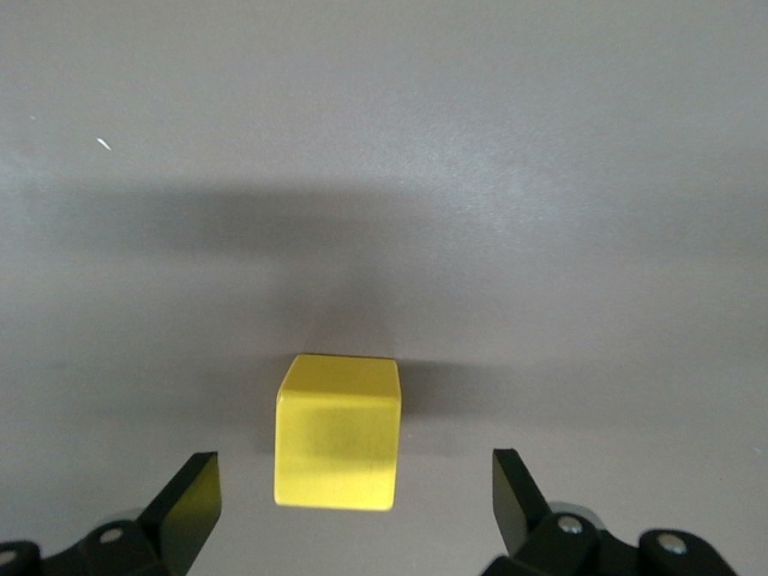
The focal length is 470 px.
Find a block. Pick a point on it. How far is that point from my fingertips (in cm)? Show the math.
Where the fingertips would meet: at (356, 458), depth ≈ 16.4 cm
Block: at (337, 432), depth ≈ 18.4 cm
Forward = object depth - fingertip depth = 18.4 - 16.4 = 2.0 cm
Right of the fingertips ≈ -0.9 cm
Down from the fingertips ≈ -0.3 cm
Distance = √(forward² + right² + down²) = √(2.0² + (-0.9)² + (-0.3)²) = 2.2 cm
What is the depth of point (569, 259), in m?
0.219
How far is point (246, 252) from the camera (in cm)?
21.4
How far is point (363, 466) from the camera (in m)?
0.186
